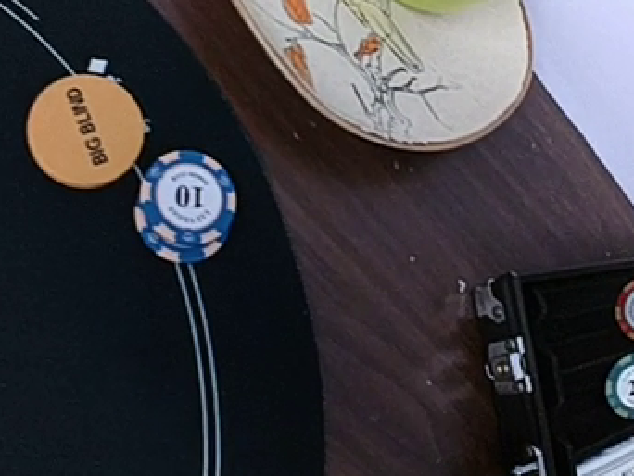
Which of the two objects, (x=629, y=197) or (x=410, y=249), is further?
(x=629, y=197)

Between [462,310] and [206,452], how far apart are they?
0.15 metres

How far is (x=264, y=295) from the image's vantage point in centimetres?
26.1

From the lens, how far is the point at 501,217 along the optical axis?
1.111 ft

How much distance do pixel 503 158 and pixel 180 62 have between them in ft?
0.63

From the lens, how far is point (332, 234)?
287 millimetres

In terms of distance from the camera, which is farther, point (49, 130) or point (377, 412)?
point (377, 412)

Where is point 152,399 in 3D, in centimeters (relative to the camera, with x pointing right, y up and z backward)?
(-6.3, -6.1, -22.9)

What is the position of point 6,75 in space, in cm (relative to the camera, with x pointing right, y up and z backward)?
(-12.9, 6.5, -23.2)

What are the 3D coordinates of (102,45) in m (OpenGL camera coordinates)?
(-0.094, 0.083, -0.255)

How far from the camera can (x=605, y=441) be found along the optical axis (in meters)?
0.30

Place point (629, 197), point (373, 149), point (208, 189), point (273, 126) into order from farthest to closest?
1. point (629, 197)
2. point (373, 149)
3. point (273, 126)
4. point (208, 189)

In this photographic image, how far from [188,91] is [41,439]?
0.16m

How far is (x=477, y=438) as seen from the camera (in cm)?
29.4

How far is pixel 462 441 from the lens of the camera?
28.9 centimetres

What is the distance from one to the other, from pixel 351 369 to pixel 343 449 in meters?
0.04

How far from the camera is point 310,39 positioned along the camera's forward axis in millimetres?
296

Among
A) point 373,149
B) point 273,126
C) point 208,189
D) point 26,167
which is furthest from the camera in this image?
point 373,149

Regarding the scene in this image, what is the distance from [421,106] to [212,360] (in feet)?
0.54

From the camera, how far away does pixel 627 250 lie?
389 mm

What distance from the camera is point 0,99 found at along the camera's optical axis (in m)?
0.23

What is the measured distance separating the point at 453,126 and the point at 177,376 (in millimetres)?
180

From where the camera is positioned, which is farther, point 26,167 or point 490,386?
point 490,386
